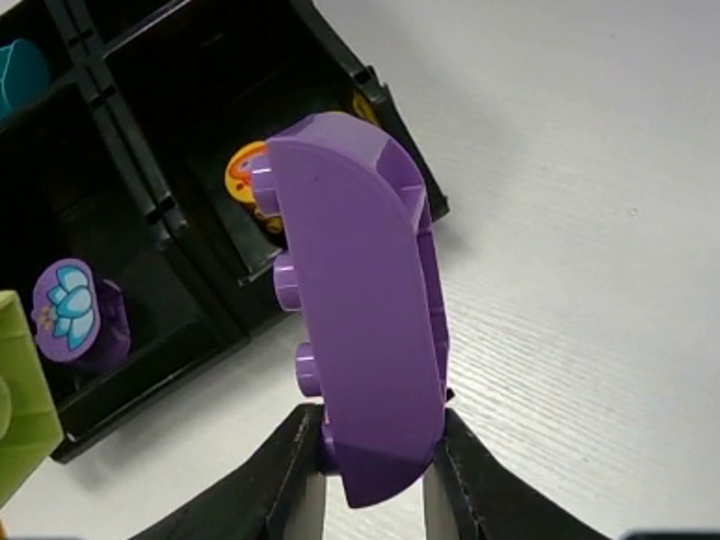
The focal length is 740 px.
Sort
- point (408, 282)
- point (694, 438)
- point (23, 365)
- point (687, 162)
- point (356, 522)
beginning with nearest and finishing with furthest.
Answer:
point (408, 282) < point (23, 365) < point (694, 438) < point (356, 522) < point (687, 162)

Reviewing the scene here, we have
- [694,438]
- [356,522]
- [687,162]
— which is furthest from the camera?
[687,162]

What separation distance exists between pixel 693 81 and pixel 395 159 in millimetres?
335

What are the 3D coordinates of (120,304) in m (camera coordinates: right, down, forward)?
(-0.136, 0.020, 0.419)

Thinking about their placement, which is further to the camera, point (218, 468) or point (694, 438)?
point (218, 468)

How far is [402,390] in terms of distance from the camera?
11.8cm

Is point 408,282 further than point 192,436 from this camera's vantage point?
No

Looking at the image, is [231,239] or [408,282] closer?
[408,282]

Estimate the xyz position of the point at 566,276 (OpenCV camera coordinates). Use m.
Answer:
(0.103, 0.004, 0.363)

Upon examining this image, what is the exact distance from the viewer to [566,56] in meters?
0.425

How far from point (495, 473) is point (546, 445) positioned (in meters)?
0.240

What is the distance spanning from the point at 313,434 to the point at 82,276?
0.318 metres

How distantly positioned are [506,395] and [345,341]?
245mm

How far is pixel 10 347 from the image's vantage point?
133 millimetres

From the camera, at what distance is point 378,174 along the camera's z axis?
0.107 metres

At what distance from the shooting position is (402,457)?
0.401 feet

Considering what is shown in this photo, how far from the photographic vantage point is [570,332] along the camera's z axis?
350 mm

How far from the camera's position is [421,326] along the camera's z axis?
0.375 ft

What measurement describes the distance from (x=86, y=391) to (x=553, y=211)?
0.255 m

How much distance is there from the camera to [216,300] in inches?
14.11

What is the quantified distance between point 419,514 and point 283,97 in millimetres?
270

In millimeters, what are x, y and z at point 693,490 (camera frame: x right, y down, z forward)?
(141, 93, 301)

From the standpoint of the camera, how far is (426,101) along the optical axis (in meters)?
0.441
